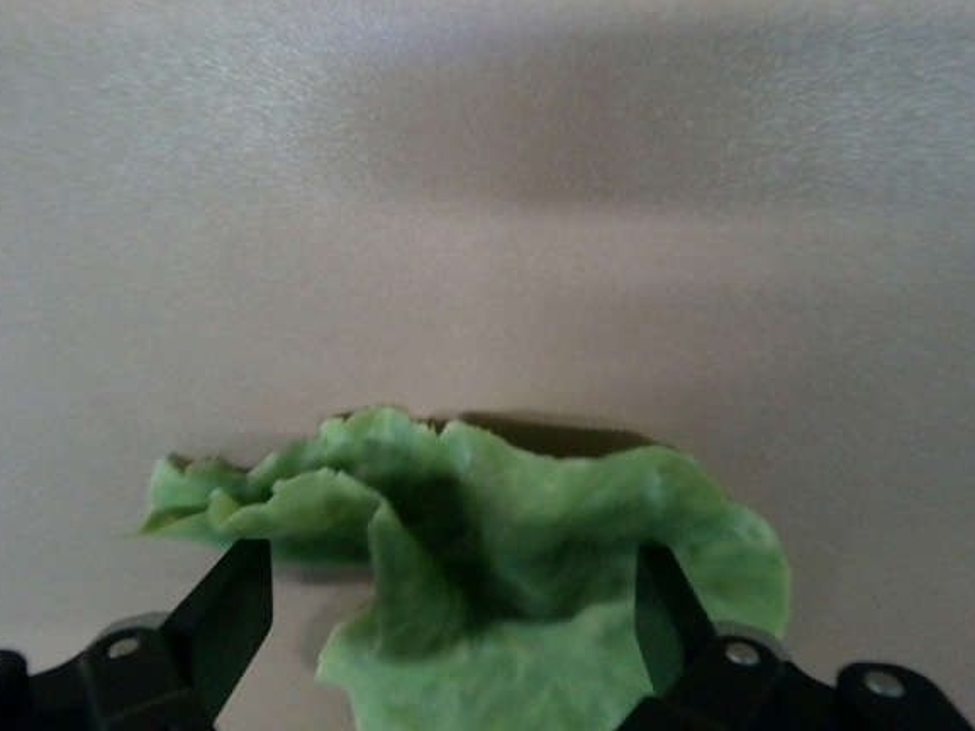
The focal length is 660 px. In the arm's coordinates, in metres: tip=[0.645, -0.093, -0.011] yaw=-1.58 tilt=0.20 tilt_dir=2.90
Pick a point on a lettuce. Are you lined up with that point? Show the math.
Lettuce: at (499, 548)
Spot straight below the gripper: (454, 579)
Gap right in the picture ≈ 0.013 m
Gap up in the picture ≈ 0.021 m
Picture right, in the arm's axes = (cos(yaw), sin(yaw)) = (cos(-1.58), sin(-1.58)) = (-0.009, -1.000)
Picture up, in the arm's axes = (-sin(yaw), cos(yaw)) = (1.000, -0.009)
Move = gap right × picture right + gap up × picture up = 0.013 × (-0.009, -1.000) + 0.021 × (1.000, -0.009) = (0.021, -0.013) m
New position = tip + move = (0.645, -0.093) + (0.021, -0.013) = (0.666, -0.106) m
Length of the move = √(0.021² + (-0.013)²) = 0.025 m
Lined up (within 0.02 m)? 0.025 ≥ 0.02, so no
